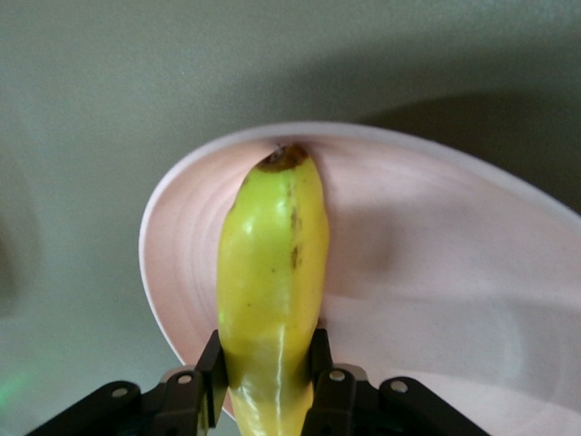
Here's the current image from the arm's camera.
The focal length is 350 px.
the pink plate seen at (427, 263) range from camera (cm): 13.0
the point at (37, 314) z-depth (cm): 35.4
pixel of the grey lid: not found
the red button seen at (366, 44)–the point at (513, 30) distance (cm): no red button in view
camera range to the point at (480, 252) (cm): 11.7
